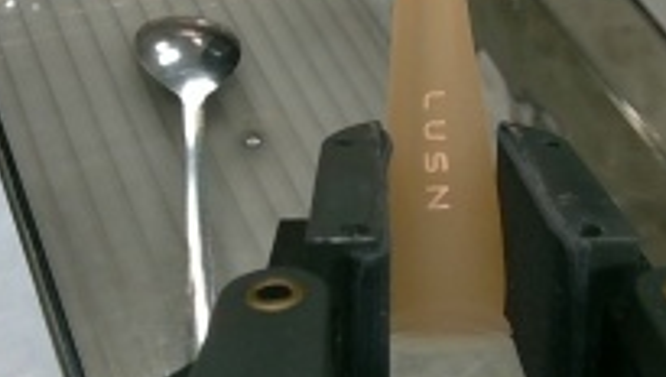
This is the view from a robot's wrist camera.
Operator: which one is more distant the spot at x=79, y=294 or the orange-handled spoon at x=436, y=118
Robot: the spot at x=79, y=294
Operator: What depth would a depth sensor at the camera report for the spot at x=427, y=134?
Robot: 3.5 inches
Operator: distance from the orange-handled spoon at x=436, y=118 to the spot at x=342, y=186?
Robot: 0.6 inches
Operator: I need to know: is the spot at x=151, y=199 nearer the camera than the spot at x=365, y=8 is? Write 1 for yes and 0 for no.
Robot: 1
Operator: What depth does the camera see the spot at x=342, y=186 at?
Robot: 3.2 inches
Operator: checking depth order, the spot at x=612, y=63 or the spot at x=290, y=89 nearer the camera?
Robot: the spot at x=612, y=63
